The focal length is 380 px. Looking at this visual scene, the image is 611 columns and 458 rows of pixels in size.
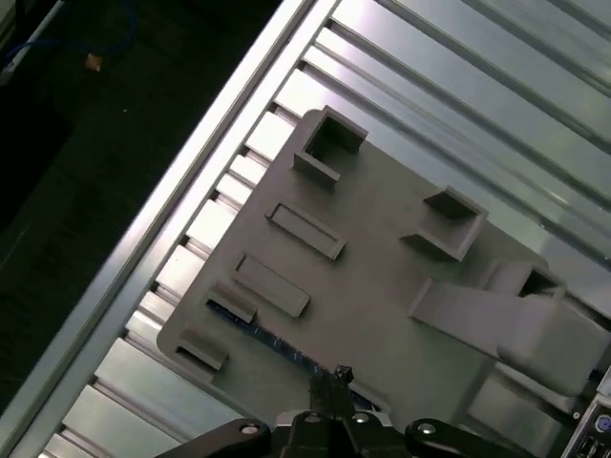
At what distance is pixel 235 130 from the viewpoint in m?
0.283

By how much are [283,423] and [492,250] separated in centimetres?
21.8

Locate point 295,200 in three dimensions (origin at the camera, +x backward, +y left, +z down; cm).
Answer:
(-27.5, 0.6, -2.4)

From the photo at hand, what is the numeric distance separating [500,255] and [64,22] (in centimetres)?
132.1

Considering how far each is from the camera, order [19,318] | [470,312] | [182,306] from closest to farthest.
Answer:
[470,312], [182,306], [19,318]

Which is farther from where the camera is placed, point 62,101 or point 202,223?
point 62,101

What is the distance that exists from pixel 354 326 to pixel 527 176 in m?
0.177

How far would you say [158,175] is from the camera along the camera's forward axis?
1.053 meters

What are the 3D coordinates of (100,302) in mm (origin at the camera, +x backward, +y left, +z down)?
(-272, 147, 50)

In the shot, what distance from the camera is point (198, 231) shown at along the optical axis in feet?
0.909

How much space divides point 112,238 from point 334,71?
0.934 m

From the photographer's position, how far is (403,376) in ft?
0.894

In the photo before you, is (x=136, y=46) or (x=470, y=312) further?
(x=136, y=46)

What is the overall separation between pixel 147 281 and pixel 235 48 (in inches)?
39.41

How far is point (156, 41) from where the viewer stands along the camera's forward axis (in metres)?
1.089

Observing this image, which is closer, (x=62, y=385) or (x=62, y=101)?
(x=62, y=385)

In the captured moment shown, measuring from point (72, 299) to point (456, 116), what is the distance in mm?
1076

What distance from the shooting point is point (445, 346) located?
0.903 feet

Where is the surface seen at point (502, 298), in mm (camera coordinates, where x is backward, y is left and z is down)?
(-169, -89, 29)

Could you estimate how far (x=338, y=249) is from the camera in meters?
0.262

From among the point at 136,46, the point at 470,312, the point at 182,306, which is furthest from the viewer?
the point at 136,46

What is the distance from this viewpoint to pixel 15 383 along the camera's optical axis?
3.290ft

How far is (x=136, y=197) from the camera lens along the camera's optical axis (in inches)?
41.11
